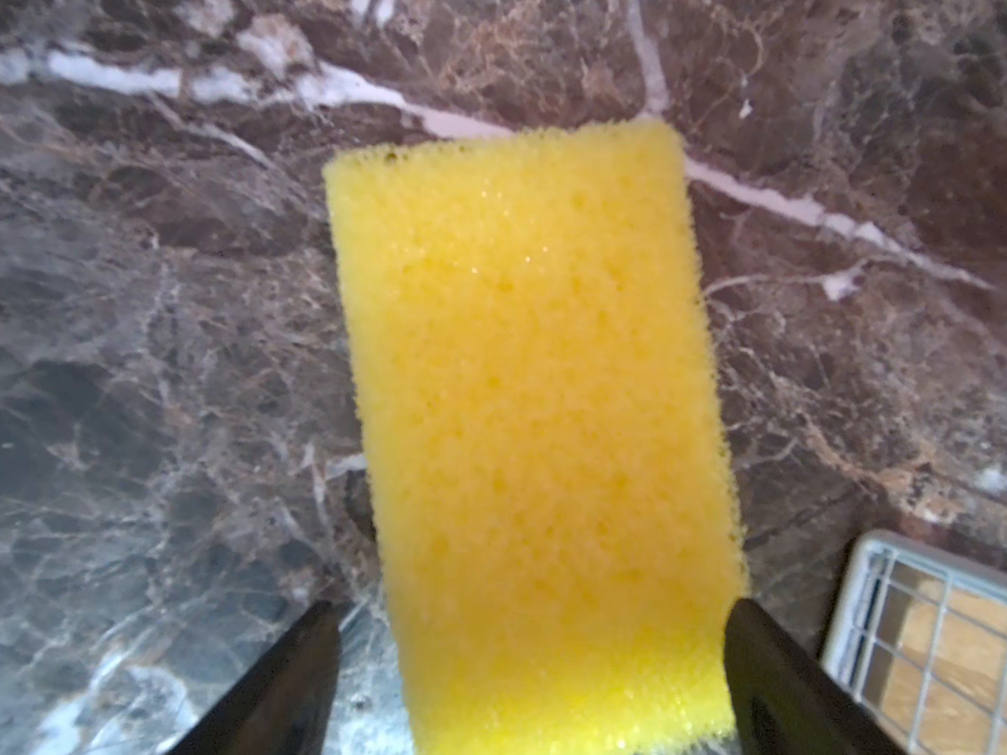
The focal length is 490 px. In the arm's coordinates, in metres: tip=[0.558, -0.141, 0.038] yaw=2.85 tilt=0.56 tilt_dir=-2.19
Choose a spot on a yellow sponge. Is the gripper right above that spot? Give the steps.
Yellow sponge: pixel (558, 523)
Going straight down, the gripper lands at: (529, 625)
Gap right in the picture ≈ 0.004 m
Gap up in the picture ≈ 0.020 m
Picture right, in the arm's axes = (cos(yaw), sin(yaw)) = (cos(2.85), sin(2.85)) = (-0.958, 0.287)
Picture up, in the arm's axes = (-sin(yaw), cos(yaw)) = (-0.287, -0.958)
Move = gap right * picture right + gap up * picture up = 0.004 * (-0.958, 0.287) + 0.020 * (-0.287, -0.958) = (-0.010, -0.018) m
Goal = tip + move = (0.558, -0.141) + (-0.010, -0.018) = (0.548, -0.159) m
Length of the move = sqrt((-0.010)^2 + (-0.018)^2) = 0.021 m
Lined up (within 0.02 m)? 0.021 >= 0.02, so no
